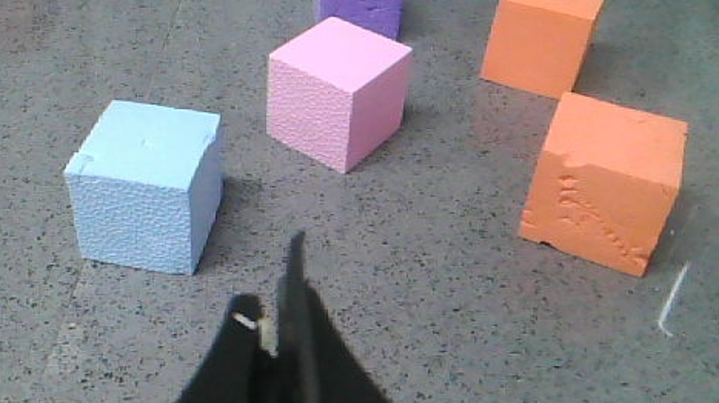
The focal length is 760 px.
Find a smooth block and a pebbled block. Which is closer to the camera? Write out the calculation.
Smooth block: at (545, 22), depth ≈ 48.4 cm
Pebbled block: at (145, 176), depth ≈ 35.3 cm
Comparison: 35.3 < 48.4
Answer: pebbled block
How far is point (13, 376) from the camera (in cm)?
33.5
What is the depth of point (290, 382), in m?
0.091
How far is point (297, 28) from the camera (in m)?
0.580
